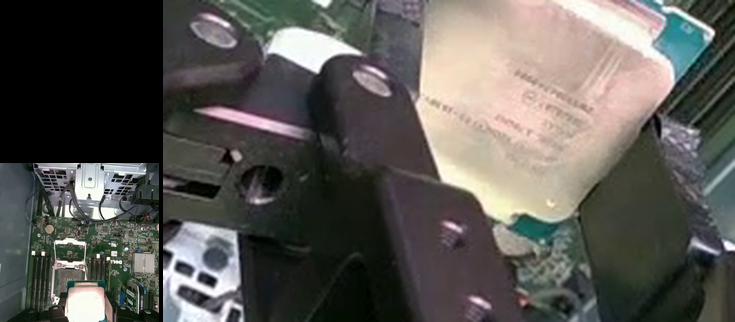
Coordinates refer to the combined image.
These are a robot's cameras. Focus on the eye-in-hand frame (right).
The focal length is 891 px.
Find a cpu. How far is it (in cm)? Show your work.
Location: (548, 74)
Edge pixels: (423, 17), (631, 140)
Size in the image = sqrt((631 - 423)^2 + (140 - 17)^2) = 242 px
Physical size: about 4.1 cm
Depth = focal length * physical size / size in the image = 891 * 4.1 / 242 = 15.1 cm
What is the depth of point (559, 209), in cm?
16.1
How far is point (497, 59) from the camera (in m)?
0.143
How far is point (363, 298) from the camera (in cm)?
8.5
